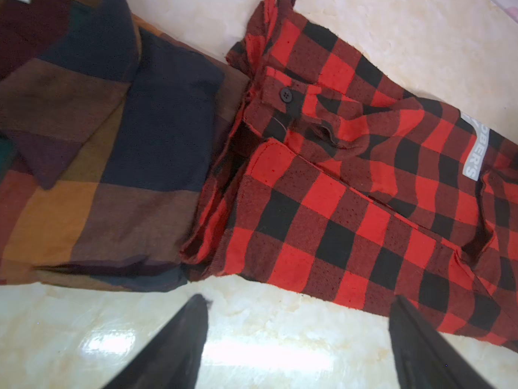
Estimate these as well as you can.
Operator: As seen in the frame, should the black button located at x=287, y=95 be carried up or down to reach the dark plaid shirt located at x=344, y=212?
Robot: Down
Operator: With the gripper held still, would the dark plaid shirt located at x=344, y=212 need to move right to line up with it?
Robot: No
